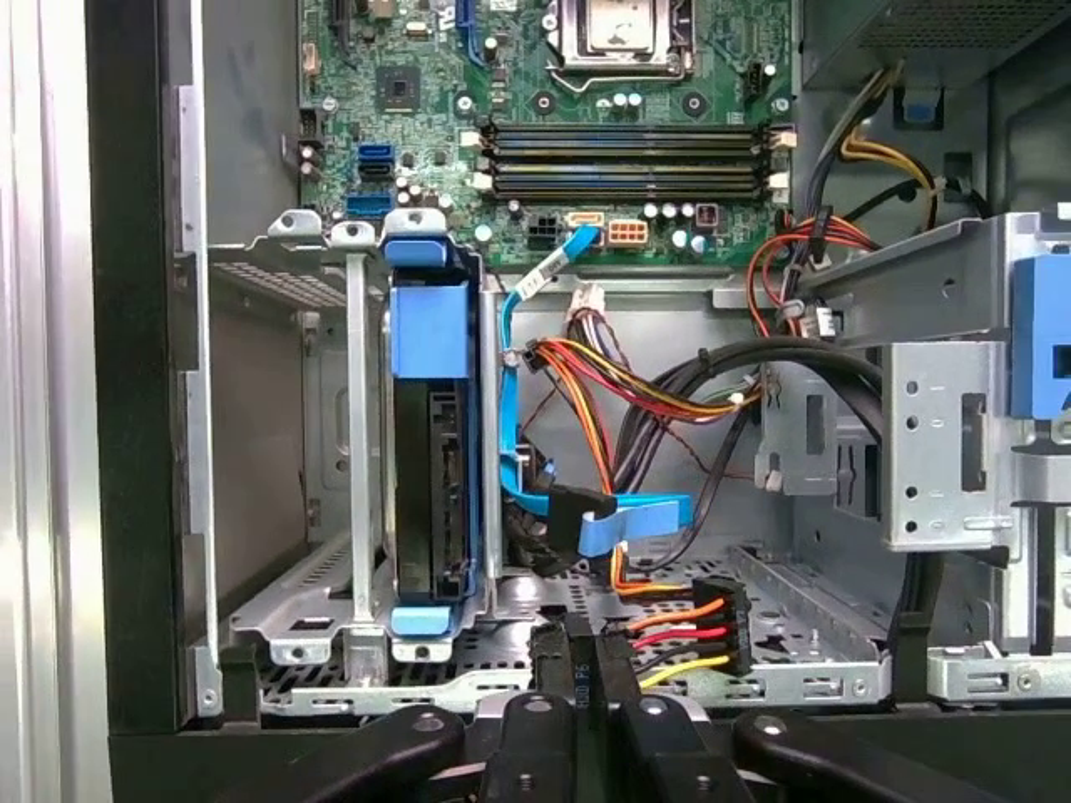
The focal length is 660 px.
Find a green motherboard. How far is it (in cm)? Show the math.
Pixel: (407, 79)
Endpoints: (302, 133), (770, 133)
Apparent size = 770 − 302 = 468 px
Actual size ≈ 22.9 cm
Depth = focal length × actual size / apparent size = 660 × 22.9 / 468 = 32.3 cm
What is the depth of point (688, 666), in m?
0.17
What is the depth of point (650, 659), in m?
0.17
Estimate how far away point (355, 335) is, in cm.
19.4
